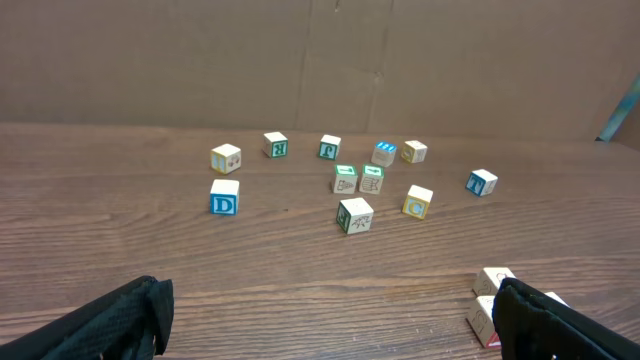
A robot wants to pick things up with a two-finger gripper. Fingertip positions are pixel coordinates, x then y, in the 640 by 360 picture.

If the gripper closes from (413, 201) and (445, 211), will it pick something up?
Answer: No

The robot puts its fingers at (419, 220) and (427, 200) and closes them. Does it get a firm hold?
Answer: Yes

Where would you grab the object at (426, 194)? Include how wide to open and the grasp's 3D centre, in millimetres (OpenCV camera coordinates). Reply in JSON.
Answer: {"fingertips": [[397, 200], [433, 213]], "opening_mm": 50, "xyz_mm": [129, 35, 442]}

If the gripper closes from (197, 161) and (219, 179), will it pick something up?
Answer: No

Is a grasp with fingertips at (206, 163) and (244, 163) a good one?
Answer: Yes

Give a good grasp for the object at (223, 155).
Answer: [[203, 164], [247, 164]]

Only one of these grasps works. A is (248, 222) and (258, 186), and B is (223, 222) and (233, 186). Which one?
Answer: B

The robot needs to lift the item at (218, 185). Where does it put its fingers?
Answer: [[203, 201], [247, 204]]

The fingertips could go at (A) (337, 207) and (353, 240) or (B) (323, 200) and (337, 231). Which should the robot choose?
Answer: A

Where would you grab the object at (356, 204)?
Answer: [[332, 214], [373, 230]]

